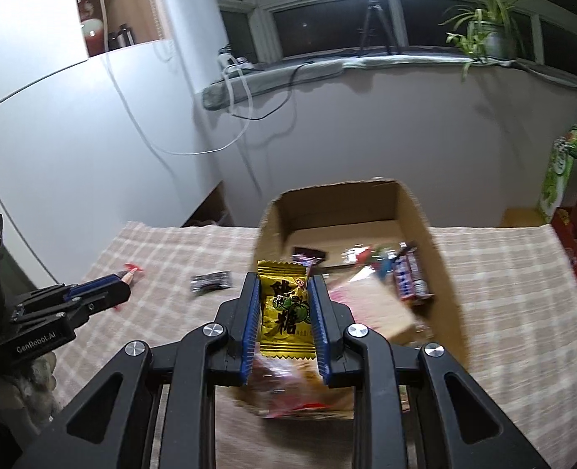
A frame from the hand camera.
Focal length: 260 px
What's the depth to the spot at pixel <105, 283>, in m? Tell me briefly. The spot at pixel <105, 283> has a depth from the camera of 0.170 meters.
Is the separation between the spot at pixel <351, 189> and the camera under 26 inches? Yes.
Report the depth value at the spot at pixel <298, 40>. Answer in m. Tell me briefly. The depth of the spot at pixel <298, 40> is 1.068 meters.
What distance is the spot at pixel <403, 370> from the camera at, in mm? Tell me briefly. The spot at pixel <403, 370> appears at a camera distance of 67 millimeters.
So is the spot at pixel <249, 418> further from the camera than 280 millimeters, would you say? No.
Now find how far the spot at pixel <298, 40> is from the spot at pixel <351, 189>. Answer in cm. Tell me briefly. From the spot at pixel <351, 189> to the spot at pixel <298, 40> it is 122.5 centimeters.
